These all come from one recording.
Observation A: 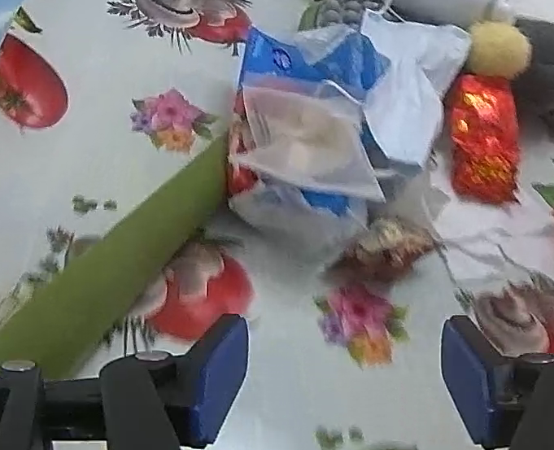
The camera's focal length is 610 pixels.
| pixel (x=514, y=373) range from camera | 10.4 cm |
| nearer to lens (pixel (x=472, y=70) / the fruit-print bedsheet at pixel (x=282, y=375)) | the fruit-print bedsheet at pixel (x=282, y=375) |
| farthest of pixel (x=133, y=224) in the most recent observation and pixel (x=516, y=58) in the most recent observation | pixel (x=516, y=58) in the most recent observation |
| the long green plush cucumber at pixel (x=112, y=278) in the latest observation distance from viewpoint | 29.3 cm |
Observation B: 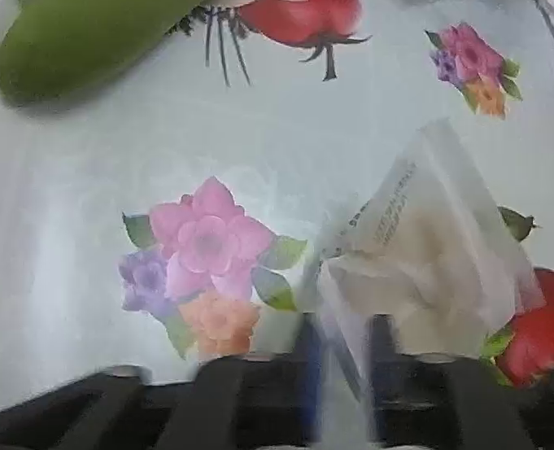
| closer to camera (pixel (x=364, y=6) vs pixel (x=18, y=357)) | pixel (x=18, y=357) |
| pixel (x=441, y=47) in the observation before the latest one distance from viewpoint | 44.6 cm |
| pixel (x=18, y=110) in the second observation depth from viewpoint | 18.2 cm |
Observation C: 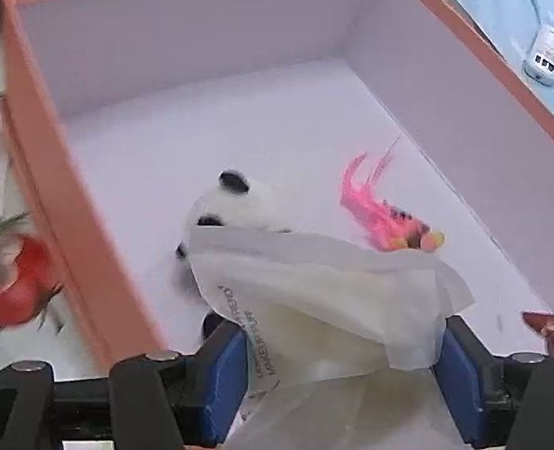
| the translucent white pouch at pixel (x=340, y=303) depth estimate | 14.2 cm |
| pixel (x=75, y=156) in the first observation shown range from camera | 36.0 cm |
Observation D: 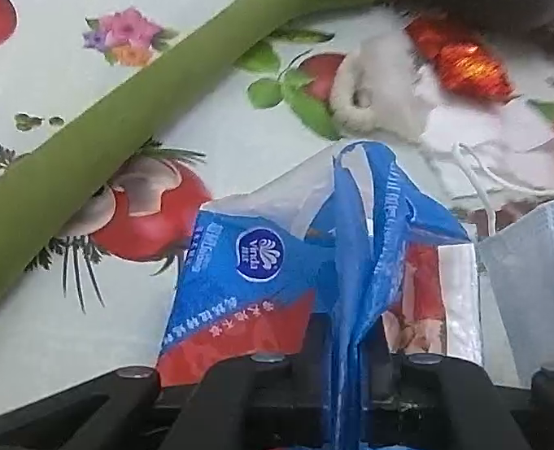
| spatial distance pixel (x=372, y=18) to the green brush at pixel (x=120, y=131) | 25.7 cm |
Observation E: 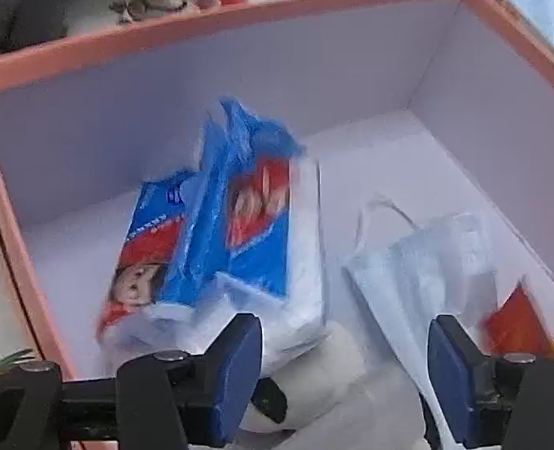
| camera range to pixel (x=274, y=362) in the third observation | 14.4 cm |
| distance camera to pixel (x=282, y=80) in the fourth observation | 37.7 cm |
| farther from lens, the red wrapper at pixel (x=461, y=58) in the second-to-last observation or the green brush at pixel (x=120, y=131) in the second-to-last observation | the red wrapper |
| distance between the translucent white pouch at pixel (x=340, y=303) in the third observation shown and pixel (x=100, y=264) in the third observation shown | 14.9 cm |
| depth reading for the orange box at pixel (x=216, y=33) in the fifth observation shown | 29.1 cm |
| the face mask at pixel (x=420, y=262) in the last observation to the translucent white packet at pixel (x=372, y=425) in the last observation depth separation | 6.8 cm |
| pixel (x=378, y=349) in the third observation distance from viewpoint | 13.8 cm |
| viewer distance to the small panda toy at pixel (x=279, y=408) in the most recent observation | 25.0 cm |
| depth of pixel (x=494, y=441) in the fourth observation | 7.4 cm |
